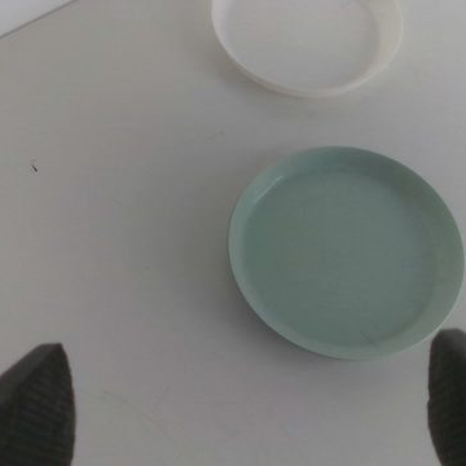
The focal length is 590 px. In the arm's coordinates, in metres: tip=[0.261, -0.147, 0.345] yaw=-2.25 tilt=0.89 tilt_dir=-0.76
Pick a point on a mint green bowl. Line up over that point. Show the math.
Mint green bowl: pixel (346, 245)
Going straight down, the gripper lands: below the picture
Gap right in the picture ≈ 0.117 m
Gap up in the picture ≈ 0.201 m
Picture right, in the arm's axes = (cos(yaw), sin(yaw)) = (cos(-2.25), sin(-2.25)) = (-0.628, -0.778)
Picture up, in the arm's axes = (-sin(yaw), cos(yaw)) = (0.778, -0.628)
Move = gap right · picture right + gap up · picture up = 0.117 · (-0.628, -0.778) + 0.201 · (0.778, -0.628) = (0.083, -0.217) m
Goal = tip + move = (0.261, -0.147) + (0.083, -0.217) = (0.344, -0.364) m
Length of the move = √(0.083² + (-0.217)²) = 0.232 m
Lined up before moving (within 0.02 m)? 0.232 ≥ 0.02, so no
